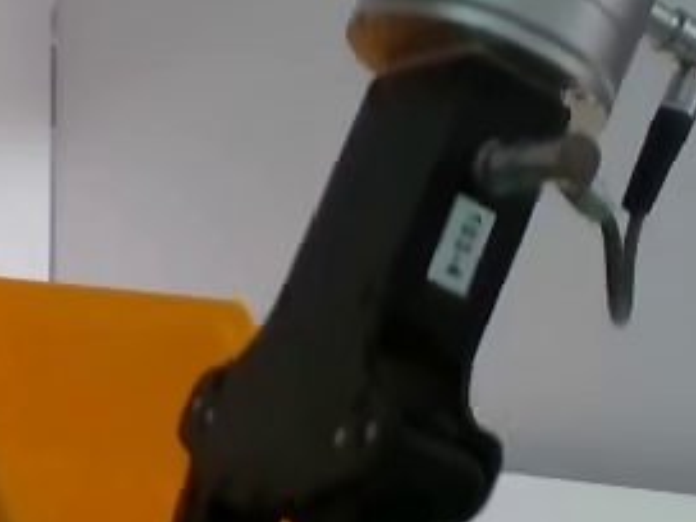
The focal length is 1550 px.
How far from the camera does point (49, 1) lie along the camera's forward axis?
0.858m

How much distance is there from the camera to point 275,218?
0.838 meters

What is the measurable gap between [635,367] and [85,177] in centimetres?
31.7

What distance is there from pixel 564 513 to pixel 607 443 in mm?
102

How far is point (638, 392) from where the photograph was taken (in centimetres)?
79.8

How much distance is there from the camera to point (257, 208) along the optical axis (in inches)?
33.08

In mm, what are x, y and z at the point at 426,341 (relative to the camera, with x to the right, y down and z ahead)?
(16, 16, 316)

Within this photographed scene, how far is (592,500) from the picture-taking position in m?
0.732

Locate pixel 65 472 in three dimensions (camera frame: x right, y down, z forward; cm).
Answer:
(-9.5, 7.1, 52.5)

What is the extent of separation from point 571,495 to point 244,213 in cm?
23.6

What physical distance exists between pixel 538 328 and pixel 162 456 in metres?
0.337

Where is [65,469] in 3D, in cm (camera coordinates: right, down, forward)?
(-9.5, 7.0, 52.6)

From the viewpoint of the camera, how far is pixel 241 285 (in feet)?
2.781

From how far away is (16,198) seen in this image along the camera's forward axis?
2.758 feet

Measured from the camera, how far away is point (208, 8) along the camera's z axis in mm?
836

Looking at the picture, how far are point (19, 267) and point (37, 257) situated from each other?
0.018m

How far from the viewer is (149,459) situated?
1.685ft
